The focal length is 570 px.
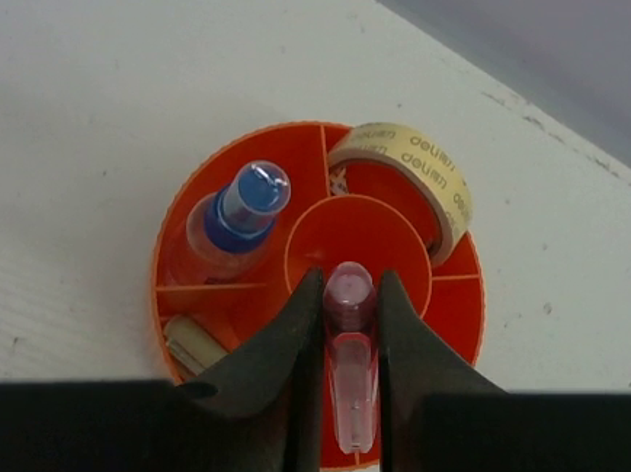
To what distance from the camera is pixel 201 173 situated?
0.765 feet

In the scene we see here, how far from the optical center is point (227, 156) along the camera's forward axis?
242mm

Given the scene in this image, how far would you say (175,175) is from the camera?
33.0cm

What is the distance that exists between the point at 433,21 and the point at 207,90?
0.20m

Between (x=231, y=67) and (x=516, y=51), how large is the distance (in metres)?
0.23

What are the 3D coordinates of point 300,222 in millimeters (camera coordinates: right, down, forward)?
(-5, -5, 215)

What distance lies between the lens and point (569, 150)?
1.462 feet

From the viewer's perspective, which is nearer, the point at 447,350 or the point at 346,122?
the point at 447,350

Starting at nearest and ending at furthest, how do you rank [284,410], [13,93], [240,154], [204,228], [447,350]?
[284,410]
[447,350]
[204,228]
[240,154]
[13,93]

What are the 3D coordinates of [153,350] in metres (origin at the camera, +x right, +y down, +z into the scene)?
(-0.081, 0.058, 0.300)

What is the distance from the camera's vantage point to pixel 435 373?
0.08m

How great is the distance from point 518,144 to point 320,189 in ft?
0.79

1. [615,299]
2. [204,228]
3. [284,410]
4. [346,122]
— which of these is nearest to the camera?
[284,410]

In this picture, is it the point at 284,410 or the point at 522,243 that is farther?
the point at 522,243

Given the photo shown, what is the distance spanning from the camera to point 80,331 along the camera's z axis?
11.50 inches

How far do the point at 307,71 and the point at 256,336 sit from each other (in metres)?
0.30

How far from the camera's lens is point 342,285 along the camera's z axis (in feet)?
0.42

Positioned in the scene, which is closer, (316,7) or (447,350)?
(447,350)

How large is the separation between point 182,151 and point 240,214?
0.17 m

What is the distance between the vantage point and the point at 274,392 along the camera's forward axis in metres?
0.08

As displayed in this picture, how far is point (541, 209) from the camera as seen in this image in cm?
41.6

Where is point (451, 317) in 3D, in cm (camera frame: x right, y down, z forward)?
(6.7, 4.0, 27.7)

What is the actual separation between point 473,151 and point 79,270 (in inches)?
10.70
